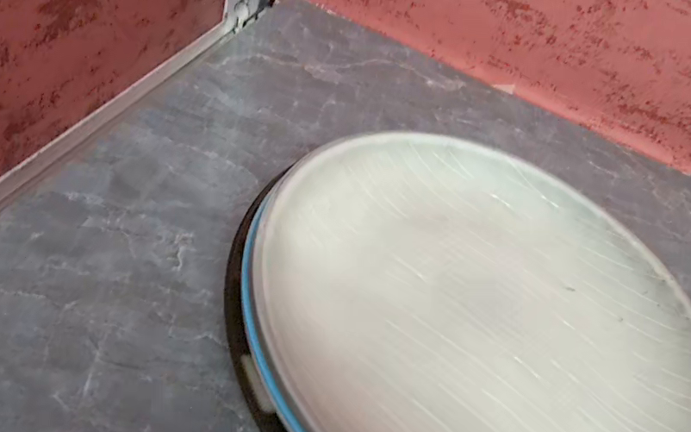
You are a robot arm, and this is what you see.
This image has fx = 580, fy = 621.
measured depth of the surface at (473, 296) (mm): 266
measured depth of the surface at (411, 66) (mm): 458
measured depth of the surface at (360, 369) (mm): 219
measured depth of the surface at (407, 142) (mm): 308
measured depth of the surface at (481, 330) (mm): 253
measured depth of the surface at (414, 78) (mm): 447
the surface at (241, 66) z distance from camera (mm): 395
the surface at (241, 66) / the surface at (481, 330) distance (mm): 239
